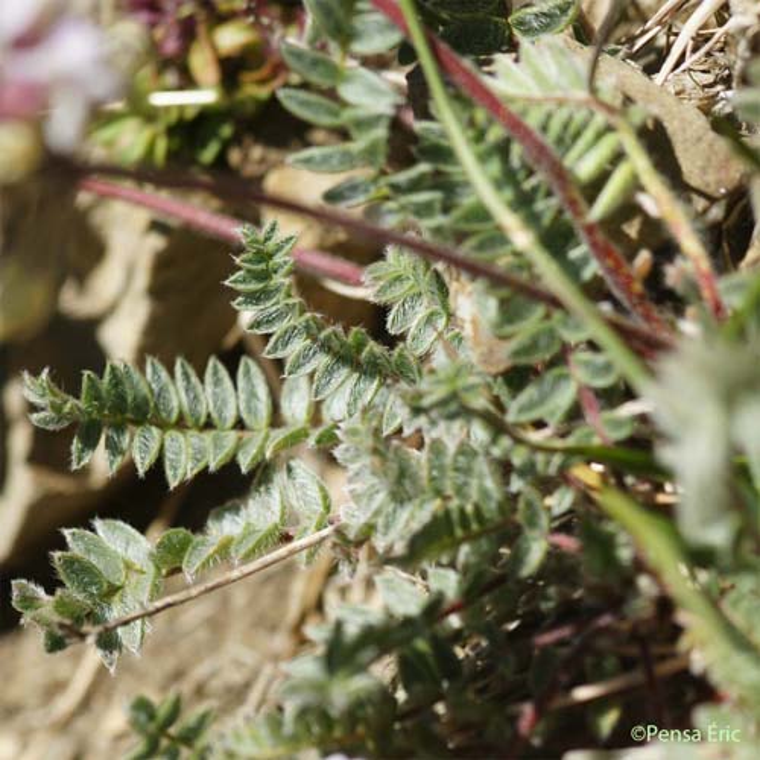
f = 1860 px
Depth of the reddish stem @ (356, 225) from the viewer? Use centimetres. The camera is 14.9 cm from the reddish stem @ (356, 225).
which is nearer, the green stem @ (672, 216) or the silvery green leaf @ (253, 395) Going with the green stem.
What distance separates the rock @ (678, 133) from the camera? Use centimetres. Estimated at 18.6 cm.
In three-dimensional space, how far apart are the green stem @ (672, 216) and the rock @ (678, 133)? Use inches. approx 1.1 in
